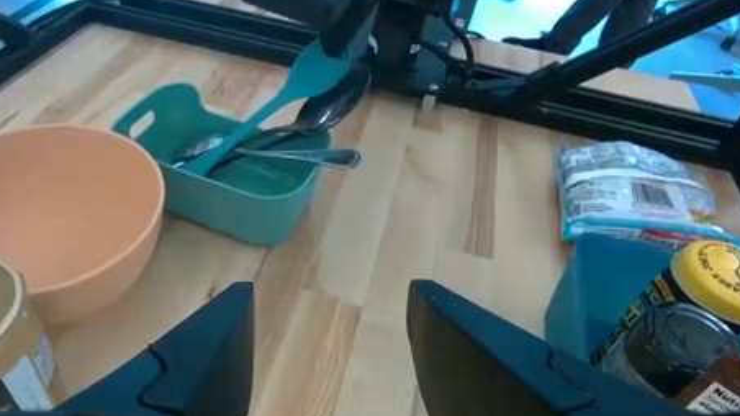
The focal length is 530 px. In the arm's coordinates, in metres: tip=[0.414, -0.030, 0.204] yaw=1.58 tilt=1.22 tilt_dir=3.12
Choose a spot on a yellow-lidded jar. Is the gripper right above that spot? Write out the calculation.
Yellow-lidded jar: at (717, 277)
Going straight down, the gripper lands: below the image
Error right in the image ~ 0.211 m
Error up in the image ~ 0.110 m
Image right, in the arm's axes = (cos(yaw), sin(yaw)) = (cos(1.58), sin(1.58)) = (-0.009, 1.000)
Image up, in the arm's axes = (-sin(yaw), cos(yaw)) = (-1.000, -0.009)
Move = error right * image right + error up * image up = 0.211 * (-0.009, 1.000) + 0.110 * (-1.000, -0.009) = (-0.112, 0.210) m
Target = tip + move = (0.414, -0.030) + (-0.112, 0.210) = (0.302, 0.180) m
Length of the move = sqrt((-0.112)**2 + 0.210**2) = 0.238 m
Lined up (within 0.02 m)? 0.238 >= 0.02, so no
